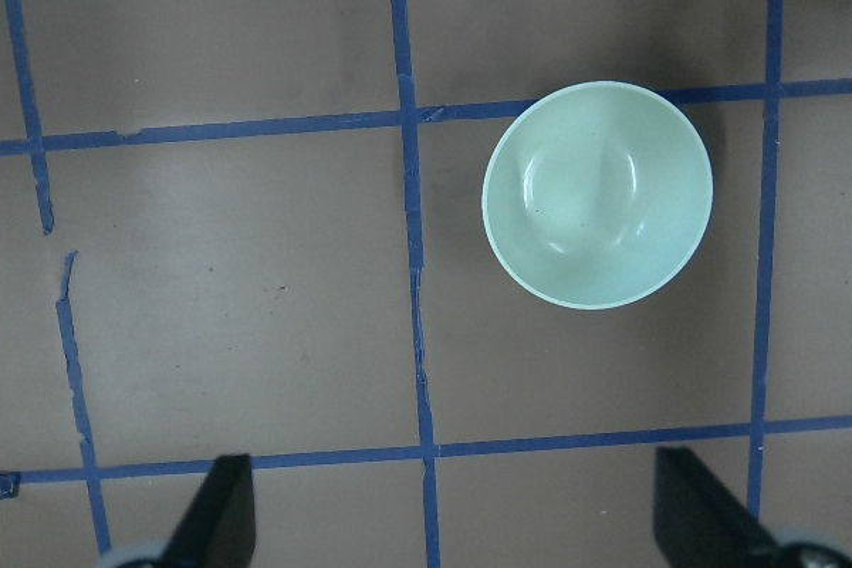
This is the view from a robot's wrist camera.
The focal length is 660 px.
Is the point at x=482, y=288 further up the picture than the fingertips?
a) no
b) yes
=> b)
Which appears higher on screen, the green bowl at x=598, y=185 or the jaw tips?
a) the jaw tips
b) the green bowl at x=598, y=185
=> b)
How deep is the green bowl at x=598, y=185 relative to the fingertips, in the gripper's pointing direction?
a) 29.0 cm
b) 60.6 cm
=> a)
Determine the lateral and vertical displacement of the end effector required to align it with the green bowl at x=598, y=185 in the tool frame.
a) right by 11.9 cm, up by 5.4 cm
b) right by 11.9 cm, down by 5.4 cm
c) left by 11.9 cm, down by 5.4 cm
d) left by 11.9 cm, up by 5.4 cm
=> a)
